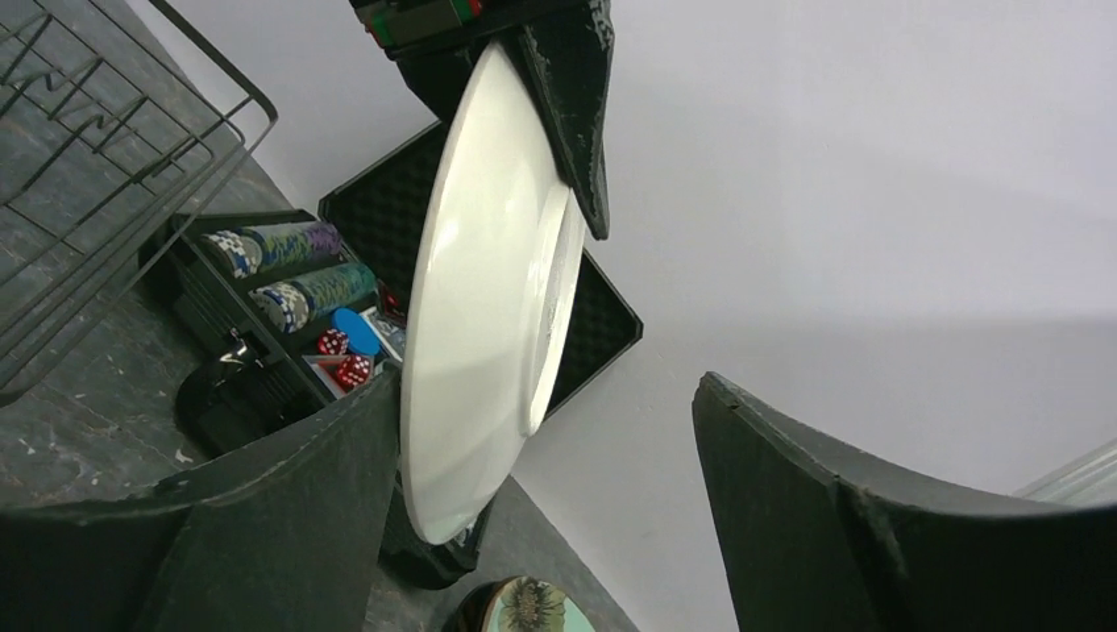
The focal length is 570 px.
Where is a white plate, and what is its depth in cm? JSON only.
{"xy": [506, 224], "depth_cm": 14.8}
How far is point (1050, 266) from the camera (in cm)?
64.1
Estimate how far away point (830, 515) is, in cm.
7.5
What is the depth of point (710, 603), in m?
0.764
